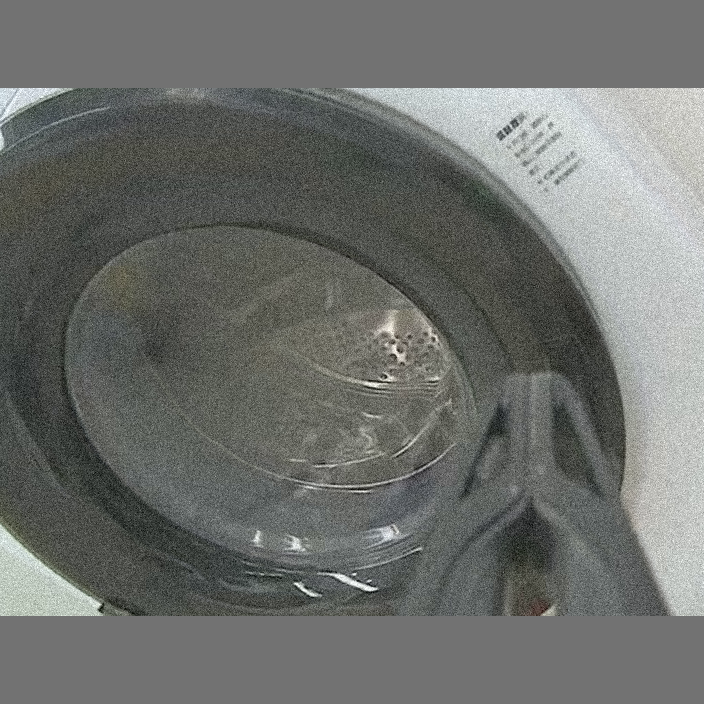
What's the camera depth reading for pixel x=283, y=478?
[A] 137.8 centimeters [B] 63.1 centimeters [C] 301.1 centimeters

B

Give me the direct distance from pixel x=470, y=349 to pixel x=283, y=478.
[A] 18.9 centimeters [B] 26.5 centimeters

B

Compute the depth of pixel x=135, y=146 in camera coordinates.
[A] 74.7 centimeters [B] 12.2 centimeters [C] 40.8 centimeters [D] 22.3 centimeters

C

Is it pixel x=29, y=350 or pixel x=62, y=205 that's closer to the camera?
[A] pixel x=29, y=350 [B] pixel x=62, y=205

B

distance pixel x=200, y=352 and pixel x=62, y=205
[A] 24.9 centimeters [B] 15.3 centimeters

B

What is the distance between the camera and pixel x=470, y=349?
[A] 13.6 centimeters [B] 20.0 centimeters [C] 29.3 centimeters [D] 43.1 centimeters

D

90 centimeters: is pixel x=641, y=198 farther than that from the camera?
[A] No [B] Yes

A

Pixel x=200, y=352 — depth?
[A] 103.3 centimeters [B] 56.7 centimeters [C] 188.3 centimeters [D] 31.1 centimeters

B

